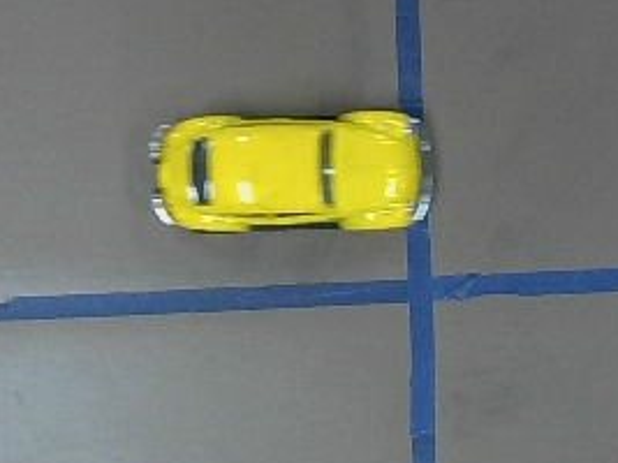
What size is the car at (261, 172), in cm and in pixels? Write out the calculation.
True size ≈ 11.3 cm
Endpoints: (156, 174), (429, 170)
Size in the image = √((429 - 156)² + (174 - 170)²) = 273 px
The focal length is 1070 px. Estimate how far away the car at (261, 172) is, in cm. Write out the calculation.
Depth = focal length × true size / size in the image = 1070 × 11.3 / 273 = 44.3 cm
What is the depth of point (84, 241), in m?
0.459
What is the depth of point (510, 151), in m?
0.451
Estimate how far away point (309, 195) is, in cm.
42.8
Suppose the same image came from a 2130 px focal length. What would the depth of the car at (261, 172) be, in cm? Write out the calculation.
Depth = focal length × true size / size in the image = 2130 × 11.3 / 273 = 88.2 cm
